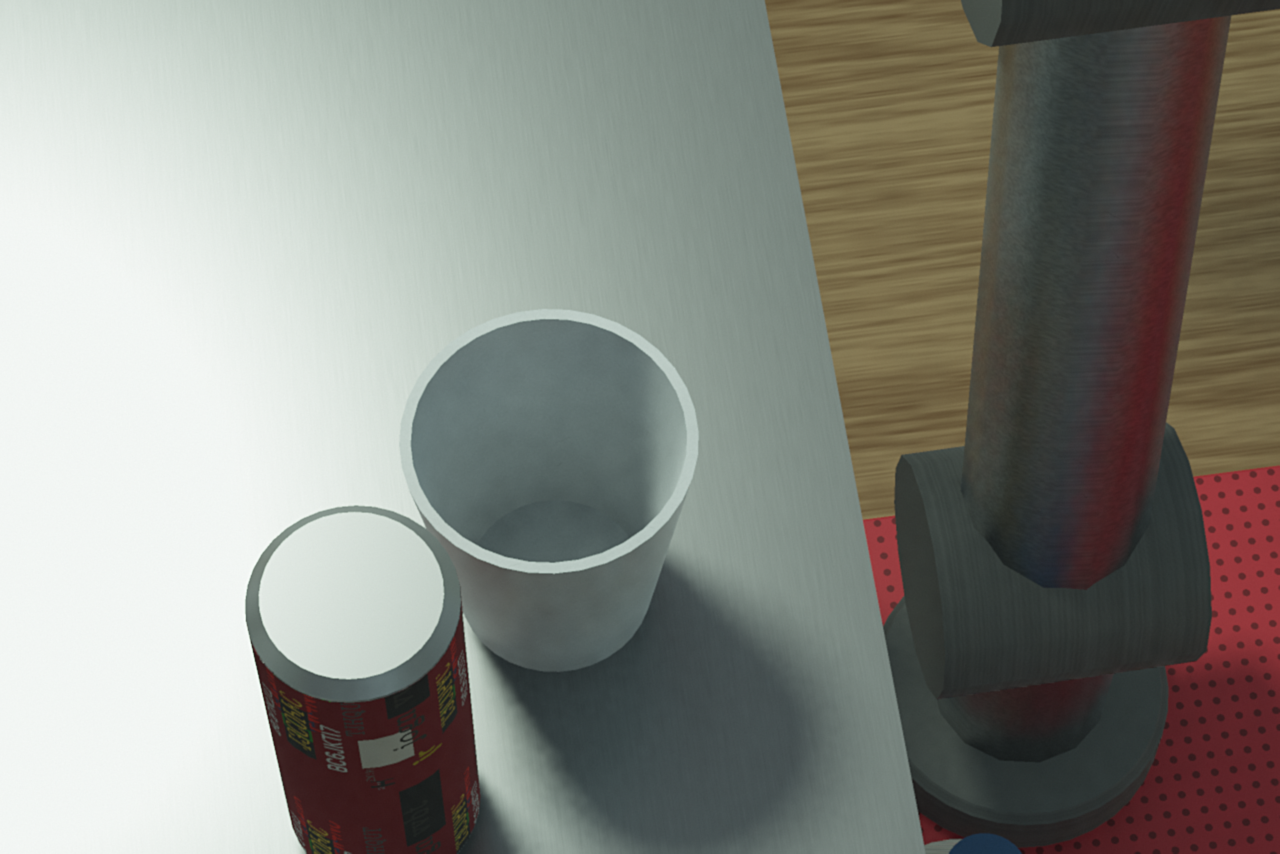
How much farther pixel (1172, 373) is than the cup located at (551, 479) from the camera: 0.34 m.
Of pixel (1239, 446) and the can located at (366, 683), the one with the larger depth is pixel (1239, 446).
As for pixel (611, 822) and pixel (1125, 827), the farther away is pixel (1125, 827).
